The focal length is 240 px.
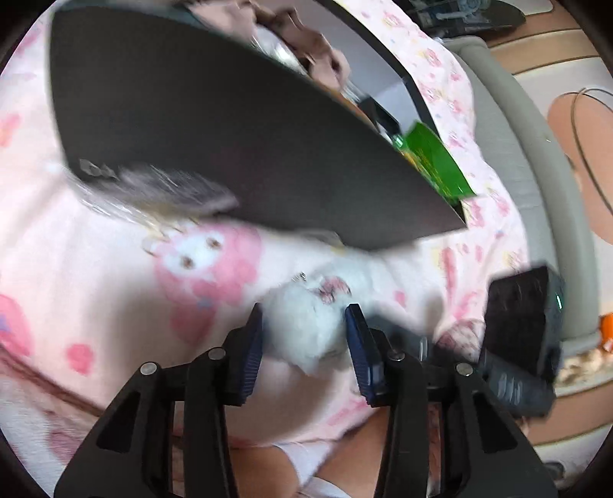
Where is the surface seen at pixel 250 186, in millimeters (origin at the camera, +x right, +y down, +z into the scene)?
(-29, -35, 122)

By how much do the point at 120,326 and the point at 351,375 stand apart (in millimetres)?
159

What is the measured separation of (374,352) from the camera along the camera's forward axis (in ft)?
0.28

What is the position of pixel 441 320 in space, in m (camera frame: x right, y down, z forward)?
(0.173, 0.087, 0.250)

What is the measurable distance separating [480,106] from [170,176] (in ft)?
3.62

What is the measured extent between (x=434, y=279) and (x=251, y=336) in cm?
23.8

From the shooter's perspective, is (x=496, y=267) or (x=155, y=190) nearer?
(x=155, y=190)

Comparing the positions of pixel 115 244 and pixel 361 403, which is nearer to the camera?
pixel 115 244

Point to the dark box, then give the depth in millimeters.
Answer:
(229, 134), 84 millimeters

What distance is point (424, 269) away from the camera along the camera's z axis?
0.25 m

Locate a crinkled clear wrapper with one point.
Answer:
(153, 191)

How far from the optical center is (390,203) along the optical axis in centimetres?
15.0

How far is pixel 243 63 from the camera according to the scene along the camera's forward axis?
54 mm

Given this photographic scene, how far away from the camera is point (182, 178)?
106 mm

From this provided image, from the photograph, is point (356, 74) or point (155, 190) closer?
point (155, 190)

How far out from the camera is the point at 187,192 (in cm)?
11.6

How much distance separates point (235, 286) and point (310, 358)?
0.195ft

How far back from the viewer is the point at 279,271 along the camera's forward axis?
0.16 meters

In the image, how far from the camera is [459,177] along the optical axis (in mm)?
185

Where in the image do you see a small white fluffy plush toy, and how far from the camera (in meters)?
(306,326), 0.115 meters
